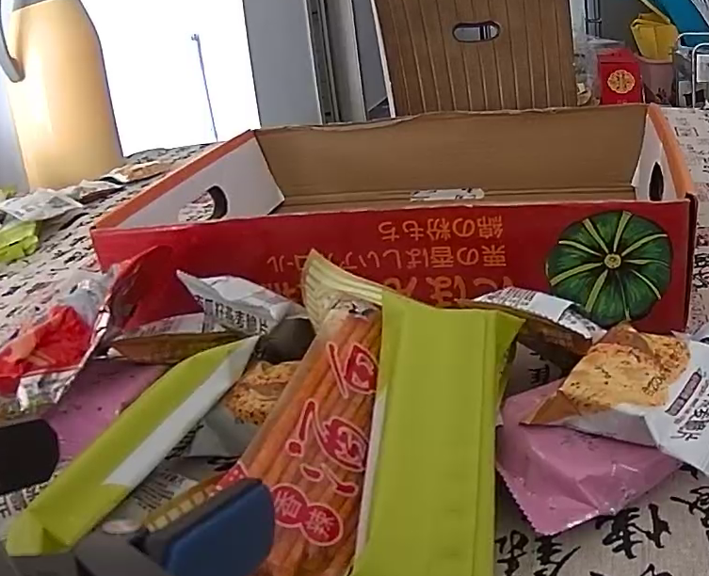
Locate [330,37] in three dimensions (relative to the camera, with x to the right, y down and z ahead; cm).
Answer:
(-18.8, -146.7, 396.4)

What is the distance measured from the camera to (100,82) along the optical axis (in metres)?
0.84

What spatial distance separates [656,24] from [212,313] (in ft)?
8.78

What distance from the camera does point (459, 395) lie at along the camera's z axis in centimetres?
22.6

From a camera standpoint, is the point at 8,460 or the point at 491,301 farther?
the point at 491,301

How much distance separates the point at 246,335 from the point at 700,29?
2.59m

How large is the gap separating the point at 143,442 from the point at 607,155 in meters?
0.39

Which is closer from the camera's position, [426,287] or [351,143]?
[426,287]

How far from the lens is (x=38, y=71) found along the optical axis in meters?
0.79

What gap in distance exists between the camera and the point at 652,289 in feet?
0.99

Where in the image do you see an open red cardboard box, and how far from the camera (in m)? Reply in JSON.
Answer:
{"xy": [410, 245], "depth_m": 0.327}

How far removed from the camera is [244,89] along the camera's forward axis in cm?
296.8

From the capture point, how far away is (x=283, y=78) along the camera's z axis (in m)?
3.27

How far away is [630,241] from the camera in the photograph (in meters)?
0.29

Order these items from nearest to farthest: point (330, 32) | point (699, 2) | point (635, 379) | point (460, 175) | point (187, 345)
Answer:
point (635, 379) → point (187, 345) → point (460, 175) → point (699, 2) → point (330, 32)

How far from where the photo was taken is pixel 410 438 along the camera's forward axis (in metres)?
0.22

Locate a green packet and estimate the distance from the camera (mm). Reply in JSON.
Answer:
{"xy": [428, 480], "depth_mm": 203}

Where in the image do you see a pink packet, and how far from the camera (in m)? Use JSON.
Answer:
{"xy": [579, 471], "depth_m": 0.213}

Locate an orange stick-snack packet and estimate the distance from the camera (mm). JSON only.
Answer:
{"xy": [315, 452], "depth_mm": 223}

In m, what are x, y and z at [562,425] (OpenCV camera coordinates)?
(0.071, 0.048, 0.231)
